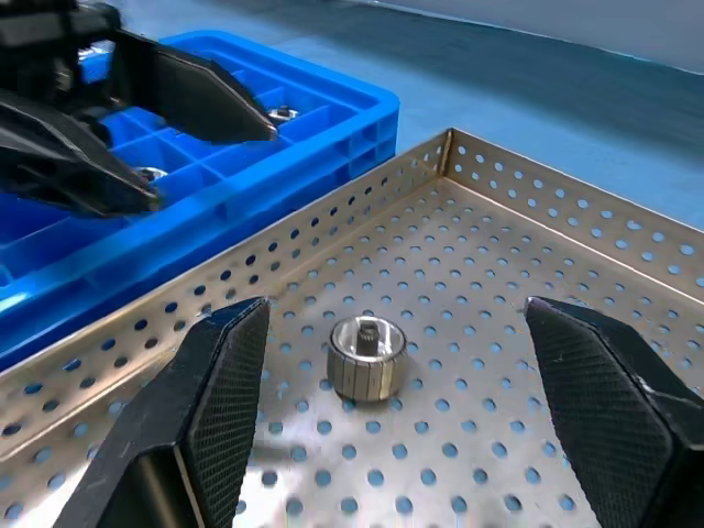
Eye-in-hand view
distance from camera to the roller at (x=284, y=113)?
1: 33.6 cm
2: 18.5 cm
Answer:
1
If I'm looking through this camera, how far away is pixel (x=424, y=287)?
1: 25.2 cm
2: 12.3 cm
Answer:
1
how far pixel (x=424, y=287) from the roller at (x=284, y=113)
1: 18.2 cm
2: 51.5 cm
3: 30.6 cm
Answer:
1
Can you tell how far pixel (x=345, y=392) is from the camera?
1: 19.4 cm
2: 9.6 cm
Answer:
1
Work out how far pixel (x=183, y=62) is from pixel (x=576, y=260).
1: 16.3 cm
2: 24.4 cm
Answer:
2
